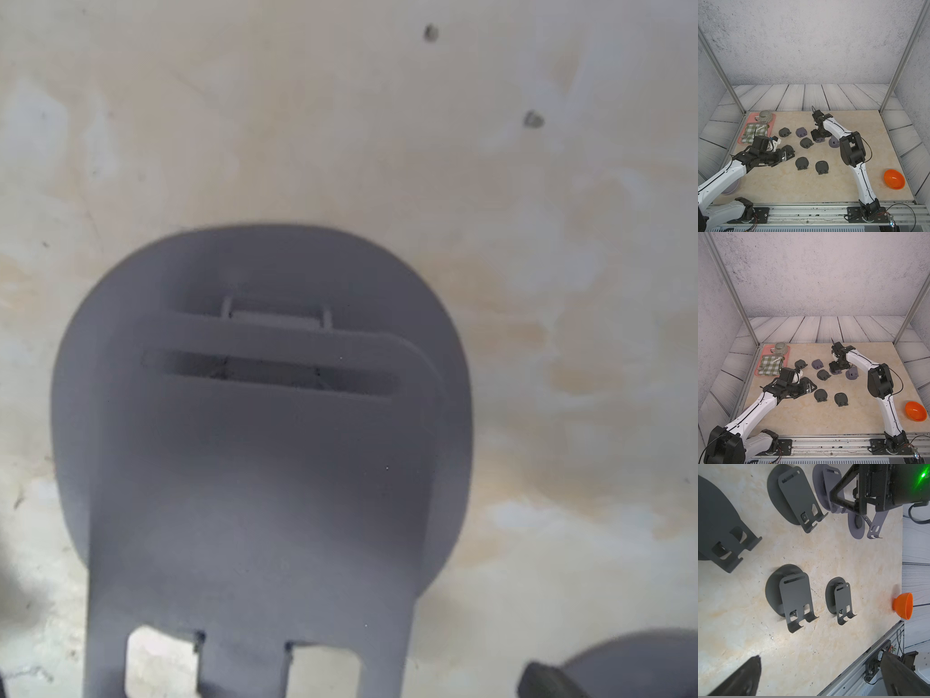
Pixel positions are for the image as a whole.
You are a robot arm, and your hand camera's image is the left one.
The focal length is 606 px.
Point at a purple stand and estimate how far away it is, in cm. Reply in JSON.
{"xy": [252, 465], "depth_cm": 10.4}
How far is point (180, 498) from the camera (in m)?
0.105
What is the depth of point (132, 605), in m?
0.110
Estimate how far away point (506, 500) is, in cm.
12.1
